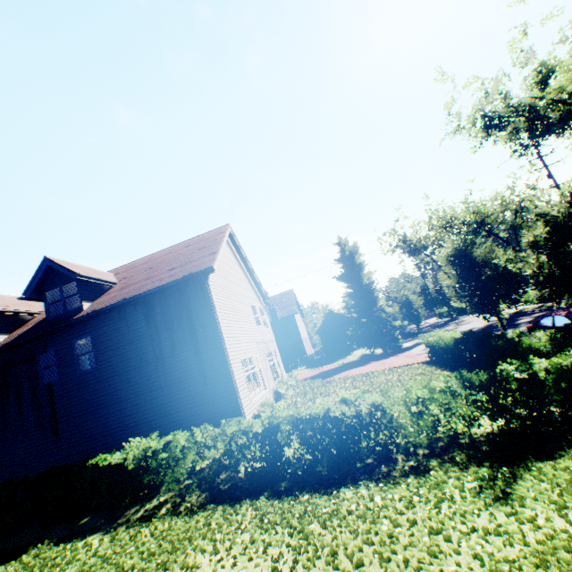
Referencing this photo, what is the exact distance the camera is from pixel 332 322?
3906cm

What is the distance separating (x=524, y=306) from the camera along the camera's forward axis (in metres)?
33.5

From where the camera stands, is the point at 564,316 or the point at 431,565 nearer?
the point at 431,565

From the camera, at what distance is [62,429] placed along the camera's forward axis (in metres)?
12.9

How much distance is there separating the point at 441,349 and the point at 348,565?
16313 mm

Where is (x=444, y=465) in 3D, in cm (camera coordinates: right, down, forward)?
(336, 380, 606)

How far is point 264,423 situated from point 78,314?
37.5ft

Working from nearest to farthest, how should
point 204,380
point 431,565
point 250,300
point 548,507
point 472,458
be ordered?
point 431,565, point 548,507, point 472,458, point 204,380, point 250,300

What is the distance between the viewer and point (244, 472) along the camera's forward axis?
298 inches

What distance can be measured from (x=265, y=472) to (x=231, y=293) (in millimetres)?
9454

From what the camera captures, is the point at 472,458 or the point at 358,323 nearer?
the point at 472,458

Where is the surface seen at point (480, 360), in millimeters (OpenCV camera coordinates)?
(8900, 3417, 13094)

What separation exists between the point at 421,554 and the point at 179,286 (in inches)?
468

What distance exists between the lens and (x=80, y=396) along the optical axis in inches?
511

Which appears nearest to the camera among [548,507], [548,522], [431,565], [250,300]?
[431,565]

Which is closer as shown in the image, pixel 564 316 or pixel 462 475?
pixel 462 475

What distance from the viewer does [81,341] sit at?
1681 centimetres

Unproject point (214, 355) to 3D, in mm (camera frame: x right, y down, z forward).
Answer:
(-3038, 2961, 12227)

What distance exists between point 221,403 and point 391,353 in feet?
76.9

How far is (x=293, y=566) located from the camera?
4219 millimetres

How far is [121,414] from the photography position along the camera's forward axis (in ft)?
41.0

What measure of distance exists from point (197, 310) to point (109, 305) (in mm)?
4274

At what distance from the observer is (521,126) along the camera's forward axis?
2469 cm
